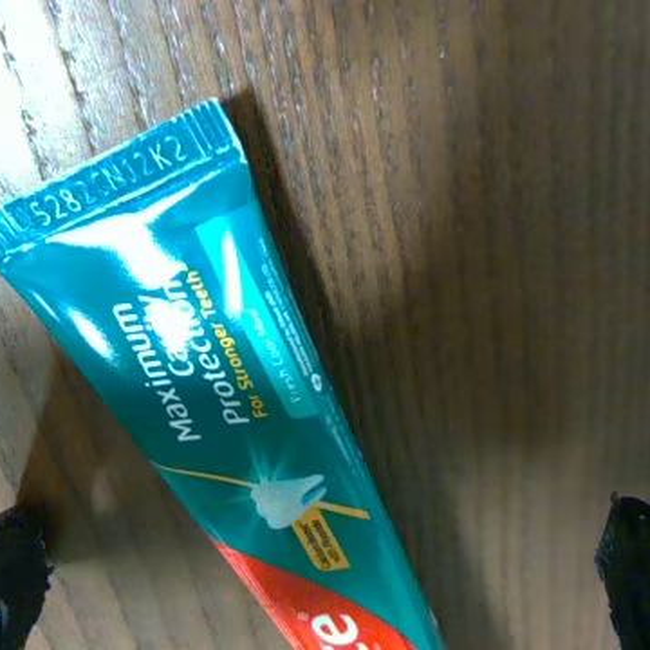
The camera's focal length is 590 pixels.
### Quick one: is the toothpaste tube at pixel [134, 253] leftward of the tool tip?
Yes.

